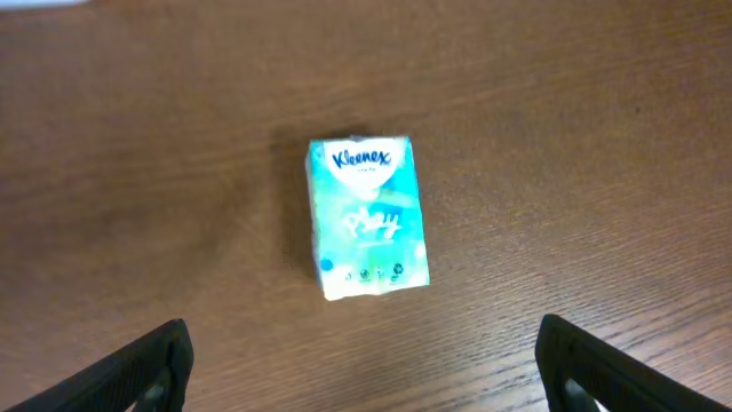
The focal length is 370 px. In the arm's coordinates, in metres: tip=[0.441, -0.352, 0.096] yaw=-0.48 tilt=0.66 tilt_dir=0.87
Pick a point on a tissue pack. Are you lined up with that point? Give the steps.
Tissue pack: pixel (370, 251)
Spot straight below the gripper: (332, 307)
Offset right in the image ~ 0.015 m
Offset up in the image ~ 0.028 m
Image right, in the arm's axes = (cos(yaw), sin(yaw)) = (cos(-0.48), sin(-0.48)) = (0.887, -0.462)
Image up, in the arm's axes = (-sin(yaw), cos(yaw)) = (0.462, 0.887)
Move = offset right * image right + offset up * image up = 0.015 * (0.887, -0.462) + 0.028 * (0.462, 0.887) = (0.026, 0.018) m
Goal = tip + move = (0.441, -0.352) + (0.026, 0.018) = (0.467, -0.334) m
Length of the move = sqrt(0.026**2 + 0.018**2) = 0.032 m
Lined up (within 0.02 m)? 0.032 >= 0.02, so no
